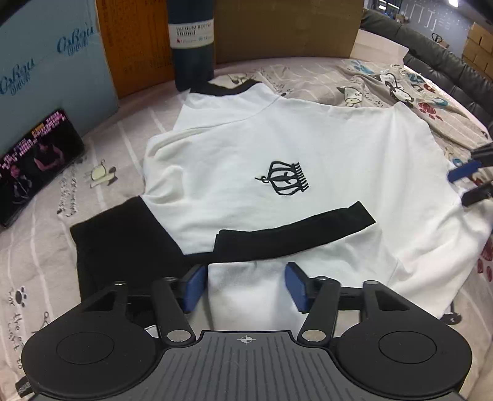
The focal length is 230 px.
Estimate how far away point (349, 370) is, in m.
0.043
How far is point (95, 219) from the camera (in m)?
0.163
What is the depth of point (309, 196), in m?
0.196
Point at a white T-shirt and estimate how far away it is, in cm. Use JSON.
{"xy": [277, 148], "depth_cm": 22.3}
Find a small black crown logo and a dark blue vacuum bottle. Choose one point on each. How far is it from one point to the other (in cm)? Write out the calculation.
Small black crown logo: at (282, 178), depth ≈ 20.3 cm
Dark blue vacuum bottle: at (193, 40), depth ≈ 25.0 cm
Gap across the image ≈ 23.6 cm
Depth gap = 25.0 - 20.3 = 4.7 cm
Straight-line distance = √(gap across the image² + depth gap²) = √(23.6² + 4.7²) = 24.1 cm
